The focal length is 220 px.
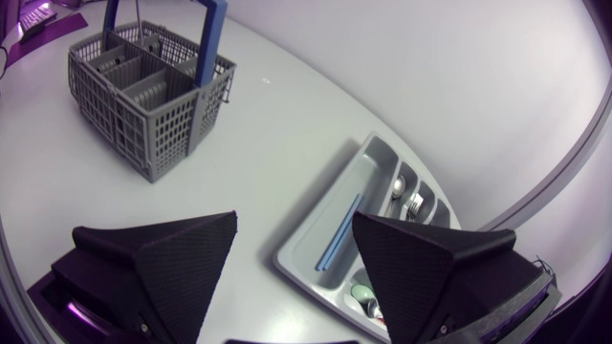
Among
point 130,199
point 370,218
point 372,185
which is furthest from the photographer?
point 372,185

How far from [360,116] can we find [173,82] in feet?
1.71

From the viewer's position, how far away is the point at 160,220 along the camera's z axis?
0.674ft

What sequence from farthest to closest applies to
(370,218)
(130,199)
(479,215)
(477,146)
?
(479,215)
(477,146)
(130,199)
(370,218)

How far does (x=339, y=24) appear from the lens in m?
0.59

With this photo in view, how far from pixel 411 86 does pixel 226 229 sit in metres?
0.69

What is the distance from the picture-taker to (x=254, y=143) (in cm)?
35.0

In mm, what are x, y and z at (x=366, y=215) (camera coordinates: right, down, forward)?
(31, 24, 91)

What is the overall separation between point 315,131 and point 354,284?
0.30 metres

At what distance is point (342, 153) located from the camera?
1.469 feet

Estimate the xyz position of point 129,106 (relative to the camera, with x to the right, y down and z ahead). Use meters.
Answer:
(-0.151, -0.049, 0.148)

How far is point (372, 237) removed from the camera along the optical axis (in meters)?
0.08

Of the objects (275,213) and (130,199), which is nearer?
(130,199)

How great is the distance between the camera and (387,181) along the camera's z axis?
38.4 centimetres

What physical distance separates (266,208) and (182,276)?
0.767ft

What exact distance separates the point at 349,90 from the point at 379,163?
1.089 ft

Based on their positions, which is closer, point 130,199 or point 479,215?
point 130,199

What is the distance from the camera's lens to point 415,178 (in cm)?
43.2

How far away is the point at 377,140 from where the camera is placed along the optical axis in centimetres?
45.2

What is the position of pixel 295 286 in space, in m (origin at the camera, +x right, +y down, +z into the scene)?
(-0.003, 0.151, 0.231)

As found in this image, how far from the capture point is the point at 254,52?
58.3 cm

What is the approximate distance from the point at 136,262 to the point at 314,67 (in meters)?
0.76

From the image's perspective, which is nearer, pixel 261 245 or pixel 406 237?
pixel 406 237
